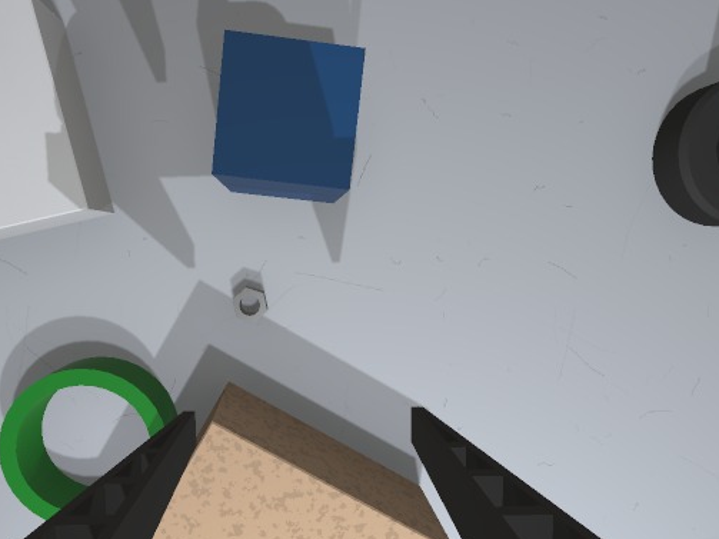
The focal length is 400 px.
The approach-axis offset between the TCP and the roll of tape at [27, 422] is 0.093 metres.
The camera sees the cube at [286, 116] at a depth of 0.180 metres.
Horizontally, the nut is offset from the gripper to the left.
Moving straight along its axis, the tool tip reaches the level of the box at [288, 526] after 0.056 metres.
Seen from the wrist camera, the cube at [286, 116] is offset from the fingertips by 0.007 metres to the left.
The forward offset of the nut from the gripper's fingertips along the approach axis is 0.107 metres.
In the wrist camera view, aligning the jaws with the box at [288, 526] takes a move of 0.007 metres to the left and 0.080 metres down.
